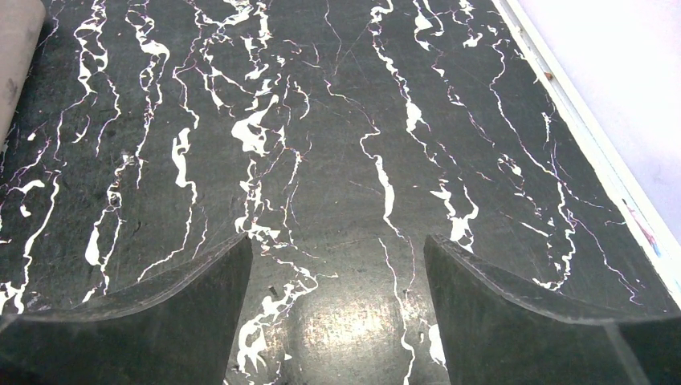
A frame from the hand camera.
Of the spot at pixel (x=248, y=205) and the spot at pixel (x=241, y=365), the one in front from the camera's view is the spot at pixel (x=241, y=365).
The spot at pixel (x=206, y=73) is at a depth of 29.7 centimetres.
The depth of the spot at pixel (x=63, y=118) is 27.9 centimetres.
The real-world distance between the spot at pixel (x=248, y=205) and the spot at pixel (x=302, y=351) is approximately 10.1 centimetres.
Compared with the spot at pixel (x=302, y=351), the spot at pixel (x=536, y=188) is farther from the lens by 4.3 centimetres.
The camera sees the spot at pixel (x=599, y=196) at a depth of 23.3 centimetres.
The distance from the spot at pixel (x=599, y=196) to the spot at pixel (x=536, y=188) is 4.2 centimetres.
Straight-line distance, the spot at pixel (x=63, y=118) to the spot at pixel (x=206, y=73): 11.9 centimetres.
